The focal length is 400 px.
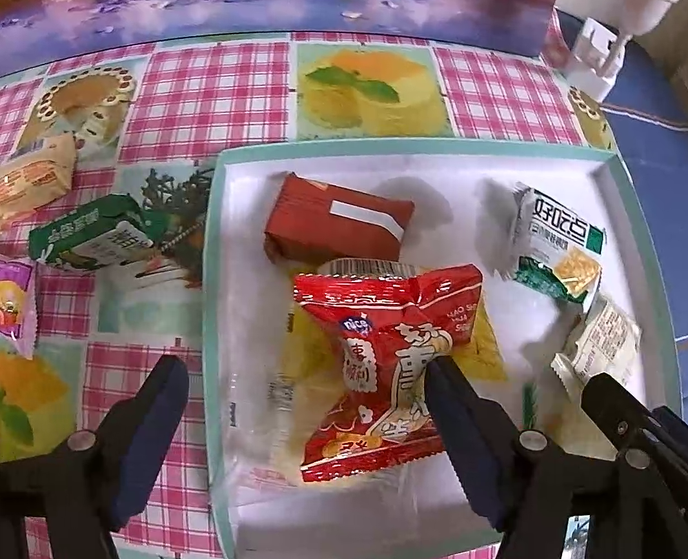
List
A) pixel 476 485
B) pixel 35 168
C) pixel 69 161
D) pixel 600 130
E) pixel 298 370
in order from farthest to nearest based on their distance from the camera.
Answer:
pixel 600 130 → pixel 69 161 → pixel 35 168 → pixel 298 370 → pixel 476 485

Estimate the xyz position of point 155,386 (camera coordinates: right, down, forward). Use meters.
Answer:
(-0.047, 0.028, 0.091)

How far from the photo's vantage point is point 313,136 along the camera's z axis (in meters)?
0.256

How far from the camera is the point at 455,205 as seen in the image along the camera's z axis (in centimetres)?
24.6

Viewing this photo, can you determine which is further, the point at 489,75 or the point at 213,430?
the point at 489,75

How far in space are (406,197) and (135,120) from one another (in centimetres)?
20.7

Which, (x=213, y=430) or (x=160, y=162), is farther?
(x=160, y=162)

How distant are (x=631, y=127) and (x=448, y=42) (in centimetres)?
20.4

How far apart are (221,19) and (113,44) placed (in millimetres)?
109

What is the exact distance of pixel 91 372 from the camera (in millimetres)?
197

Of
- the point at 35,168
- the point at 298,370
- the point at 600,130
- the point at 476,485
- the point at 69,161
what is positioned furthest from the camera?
the point at 600,130

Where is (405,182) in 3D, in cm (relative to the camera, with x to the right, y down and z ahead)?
(4.0, -6.2, 24.7)

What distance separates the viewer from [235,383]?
20.1cm

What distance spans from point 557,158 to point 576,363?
0.143 metres

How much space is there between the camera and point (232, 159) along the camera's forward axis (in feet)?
0.716

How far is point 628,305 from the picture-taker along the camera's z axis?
236 mm

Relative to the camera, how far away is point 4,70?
0.258 m

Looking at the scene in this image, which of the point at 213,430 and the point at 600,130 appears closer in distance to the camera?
the point at 213,430

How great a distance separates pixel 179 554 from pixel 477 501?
0.186m

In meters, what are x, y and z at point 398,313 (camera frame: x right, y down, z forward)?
(0.019, 0.012, 0.133)

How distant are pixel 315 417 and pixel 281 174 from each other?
0.150 metres

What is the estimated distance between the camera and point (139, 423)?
76 mm

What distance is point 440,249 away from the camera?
9.26 inches
